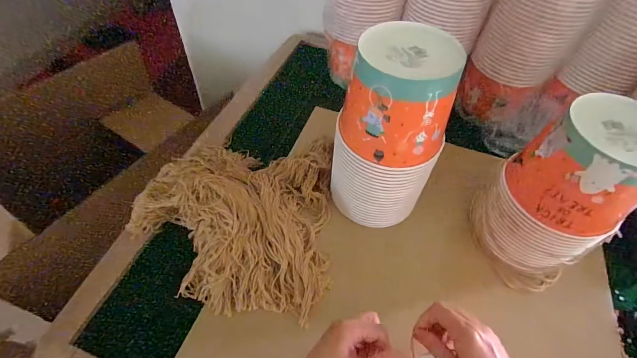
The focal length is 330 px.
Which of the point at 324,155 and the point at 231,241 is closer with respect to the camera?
the point at 231,241

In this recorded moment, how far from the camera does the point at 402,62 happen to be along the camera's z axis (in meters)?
0.404

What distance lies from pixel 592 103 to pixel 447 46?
194mm

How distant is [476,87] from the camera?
722 mm

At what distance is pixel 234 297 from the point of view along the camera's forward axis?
1.607 ft

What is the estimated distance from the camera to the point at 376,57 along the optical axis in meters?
0.400

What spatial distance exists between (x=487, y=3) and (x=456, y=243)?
43.2 cm

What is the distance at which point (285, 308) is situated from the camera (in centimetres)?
49.6

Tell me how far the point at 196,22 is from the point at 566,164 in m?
1.173

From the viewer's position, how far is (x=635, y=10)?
1.792ft

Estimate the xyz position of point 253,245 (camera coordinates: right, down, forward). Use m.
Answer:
(-0.100, 0.103, 0.512)

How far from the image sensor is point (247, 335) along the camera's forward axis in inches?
18.73

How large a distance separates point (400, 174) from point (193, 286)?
0.351 meters

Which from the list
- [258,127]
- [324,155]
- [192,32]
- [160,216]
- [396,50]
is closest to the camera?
[396,50]

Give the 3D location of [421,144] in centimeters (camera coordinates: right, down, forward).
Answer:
(13.6, -4.5, 43.8)

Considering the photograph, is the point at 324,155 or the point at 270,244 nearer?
the point at 270,244

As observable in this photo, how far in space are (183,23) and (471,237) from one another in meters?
1.120

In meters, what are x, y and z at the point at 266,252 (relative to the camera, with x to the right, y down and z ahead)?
(-0.080, 0.113, 0.514)

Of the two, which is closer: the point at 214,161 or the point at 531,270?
the point at 531,270

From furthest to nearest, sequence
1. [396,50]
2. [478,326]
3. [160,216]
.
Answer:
[160,216], [396,50], [478,326]

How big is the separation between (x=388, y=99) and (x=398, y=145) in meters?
0.069

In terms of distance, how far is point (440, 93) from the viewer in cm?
38.4

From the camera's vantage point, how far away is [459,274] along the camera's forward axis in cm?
59.6
